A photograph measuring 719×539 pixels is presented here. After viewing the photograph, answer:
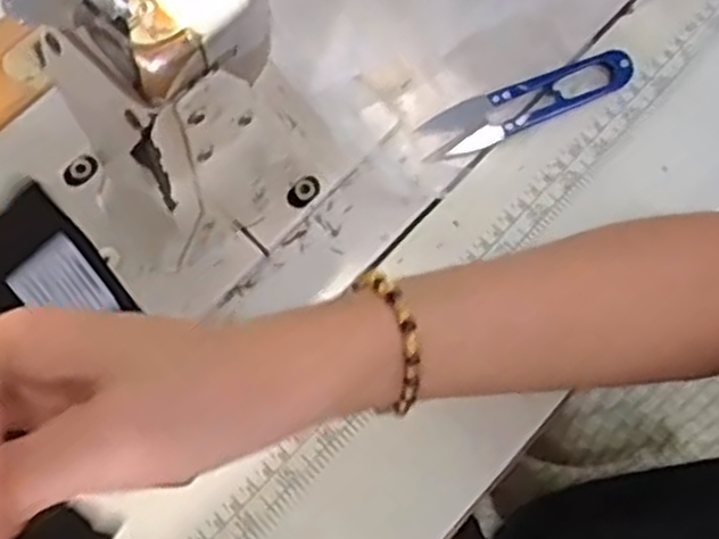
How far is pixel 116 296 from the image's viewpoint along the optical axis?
35.7cm

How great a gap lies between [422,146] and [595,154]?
89 millimetres

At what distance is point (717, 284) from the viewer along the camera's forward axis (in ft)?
1.027

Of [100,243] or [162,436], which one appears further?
[100,243]

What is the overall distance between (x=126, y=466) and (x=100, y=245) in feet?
0.712

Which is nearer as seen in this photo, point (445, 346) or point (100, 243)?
point (445, 346)

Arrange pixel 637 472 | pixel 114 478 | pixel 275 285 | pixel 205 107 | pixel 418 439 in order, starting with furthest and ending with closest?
pixel 637 472, pixel 275 285, pixel 418 439, pixel 205 107, pixel 114 478

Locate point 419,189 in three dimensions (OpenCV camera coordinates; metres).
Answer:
(0.030, -0.040, 0.430)

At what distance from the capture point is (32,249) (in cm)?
33.7

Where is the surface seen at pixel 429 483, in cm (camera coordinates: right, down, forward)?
(3.1, 9.4, 38.1)

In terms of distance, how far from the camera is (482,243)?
0.423 metres

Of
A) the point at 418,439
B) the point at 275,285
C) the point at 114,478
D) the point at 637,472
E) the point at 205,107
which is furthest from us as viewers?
the point at 637,472

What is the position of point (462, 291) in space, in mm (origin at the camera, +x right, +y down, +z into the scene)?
(37, 8, 305)

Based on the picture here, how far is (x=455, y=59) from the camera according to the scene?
447mm

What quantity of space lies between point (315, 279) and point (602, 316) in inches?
6.44

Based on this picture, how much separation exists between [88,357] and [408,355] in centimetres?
9.7

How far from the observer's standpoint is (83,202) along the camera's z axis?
0.415 meters

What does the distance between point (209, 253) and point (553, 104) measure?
0.190 meters

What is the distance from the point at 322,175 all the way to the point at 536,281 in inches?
6.10

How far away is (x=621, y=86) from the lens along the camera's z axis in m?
0.445

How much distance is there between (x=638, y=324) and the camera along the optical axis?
0.303 meters

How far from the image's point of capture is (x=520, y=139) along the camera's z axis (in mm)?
438

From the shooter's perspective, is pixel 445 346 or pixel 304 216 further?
pixel 304 216
